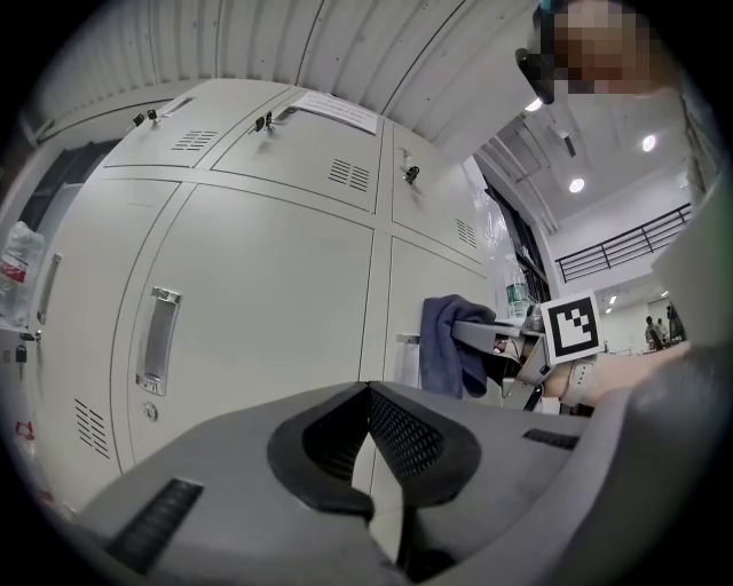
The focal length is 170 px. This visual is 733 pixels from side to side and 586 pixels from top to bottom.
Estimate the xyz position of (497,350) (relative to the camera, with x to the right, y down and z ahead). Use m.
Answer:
(0.158, 0.071, 0.175)

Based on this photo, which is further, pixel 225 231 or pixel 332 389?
pixel 225 231

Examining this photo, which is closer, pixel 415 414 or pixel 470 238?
pixel 415 414

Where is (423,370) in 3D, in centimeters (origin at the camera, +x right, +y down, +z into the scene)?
(7.8, 10.8, 22.0)

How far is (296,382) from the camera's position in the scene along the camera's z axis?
0.158 m

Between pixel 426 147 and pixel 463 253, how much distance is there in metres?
0.397

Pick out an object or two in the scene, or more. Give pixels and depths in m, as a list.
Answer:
- cloth (447, 345): 0.218 m

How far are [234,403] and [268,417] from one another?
0.119m

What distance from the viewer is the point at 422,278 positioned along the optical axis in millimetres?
266

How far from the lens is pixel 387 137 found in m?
0.360

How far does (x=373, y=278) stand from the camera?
0.747 ft

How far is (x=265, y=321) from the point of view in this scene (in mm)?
161

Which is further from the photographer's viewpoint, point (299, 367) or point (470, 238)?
point (470, 238)

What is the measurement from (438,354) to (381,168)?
0.353 metres

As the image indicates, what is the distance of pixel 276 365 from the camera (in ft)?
0.507

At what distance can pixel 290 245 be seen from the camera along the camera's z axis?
192 mm

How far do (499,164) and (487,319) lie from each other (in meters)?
4.845

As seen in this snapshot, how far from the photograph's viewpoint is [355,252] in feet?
0.744
